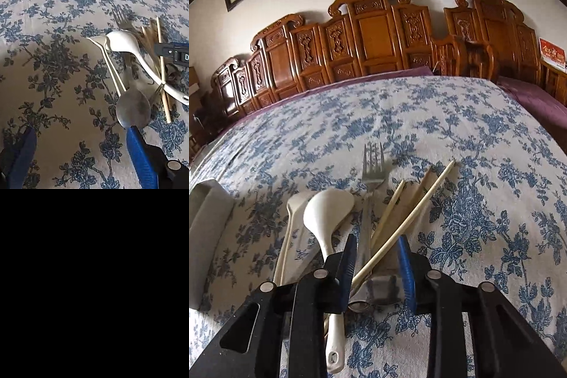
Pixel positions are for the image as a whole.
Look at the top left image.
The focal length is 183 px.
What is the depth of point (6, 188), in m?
0.066
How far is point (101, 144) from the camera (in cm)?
19.0
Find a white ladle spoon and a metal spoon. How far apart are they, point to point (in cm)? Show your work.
White ladle spoon: pixel (130, 48), depth: about 25.2 cm
Metal spoon: pixel (133, 108), depth: about 21.1 cm
Offset across the image: about 8.1 cm
Depth offset = 25.2 - 21.1 = 4.1 cm
Straight-line distance = sqrt(offset across the image^2 + depth offset^2) = sqrt(8.1^2 + 4.1^2) = 9.1 cm
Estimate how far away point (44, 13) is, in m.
0.339
